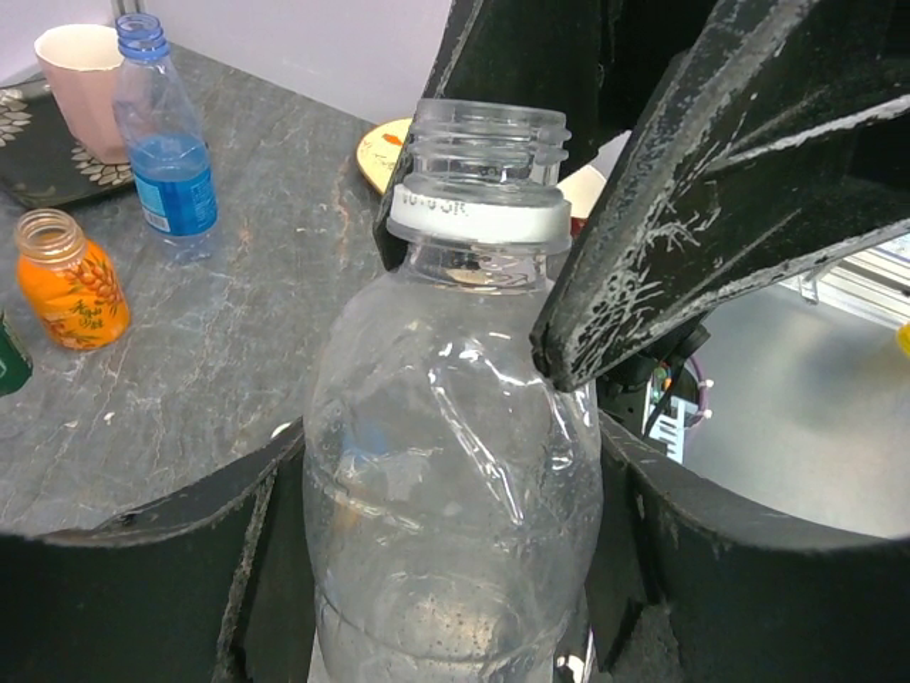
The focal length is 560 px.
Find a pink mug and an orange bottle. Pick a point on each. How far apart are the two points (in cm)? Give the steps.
Pink mug: pixel (80, 57), depth ≈ 51.4 cm
Orange bottle: pixel (67, 278), depth ≈ 40.9 cm
Difference across the image ≈ 22.7 cm
Depth difference = 51.4 - 40.9 = 10.5 cm
Distance = √(difference across the image² + depth difference²) = √(22.7² + 10.5²) = 25.0 cm
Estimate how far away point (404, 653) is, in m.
0.092
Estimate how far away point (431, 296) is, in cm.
9.2
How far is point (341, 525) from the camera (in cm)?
9.2
